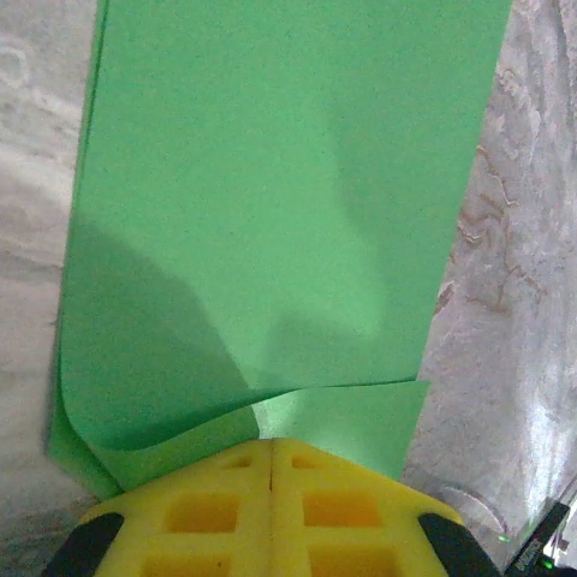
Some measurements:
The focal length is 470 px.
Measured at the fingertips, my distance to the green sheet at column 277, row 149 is 2.4 in.
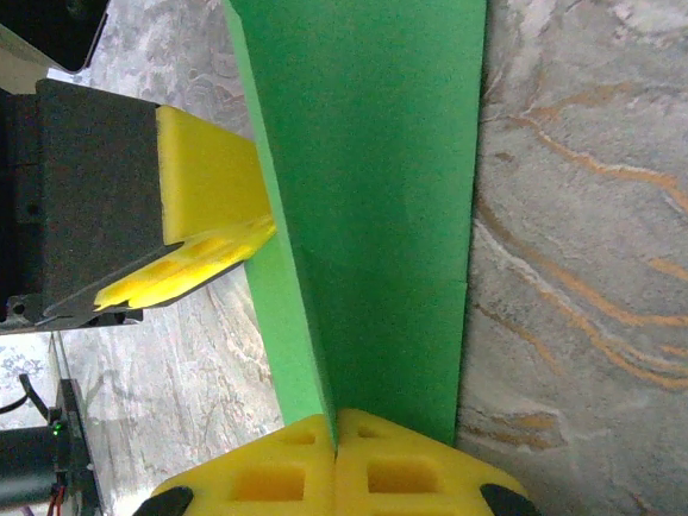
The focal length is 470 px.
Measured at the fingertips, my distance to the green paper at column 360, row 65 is 3.1 in.
